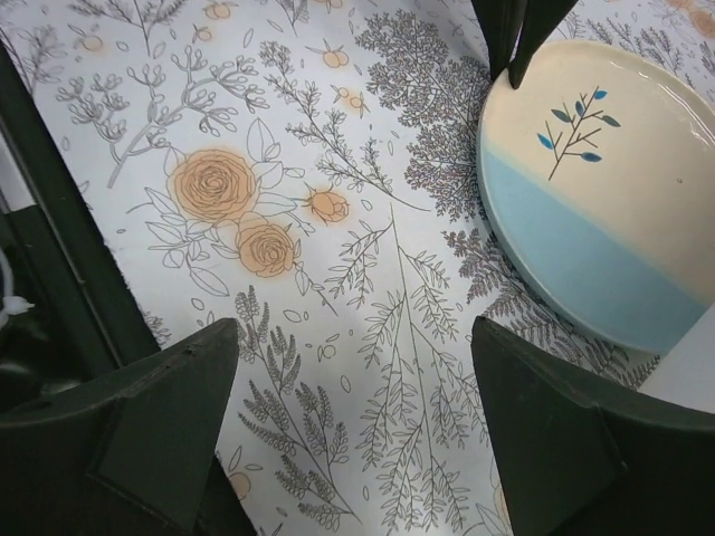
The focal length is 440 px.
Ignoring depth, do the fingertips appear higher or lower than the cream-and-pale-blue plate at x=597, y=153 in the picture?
Lower.
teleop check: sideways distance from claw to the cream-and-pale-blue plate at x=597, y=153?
Right 15.3 centimeters.
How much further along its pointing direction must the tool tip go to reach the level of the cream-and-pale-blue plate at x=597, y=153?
15.5 centimeters.
